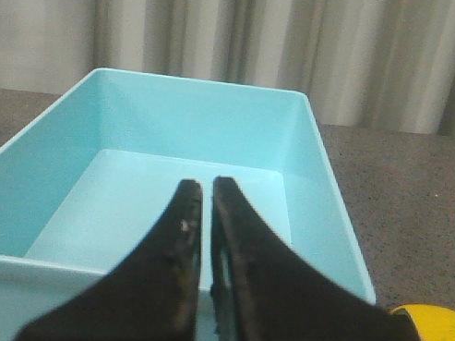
Someone sees this photo reflected in a mirror. Which half, right or left, should they look at to find the part of the blue box seen at column 53, row 210?
A: right
B: left
Answer:
A
Suppose I mirror this picture across its vertical axis. Would the yellow beetle seen at column 438, row 324 then appear on the left or right?
A: left
B: right
Answer:
A
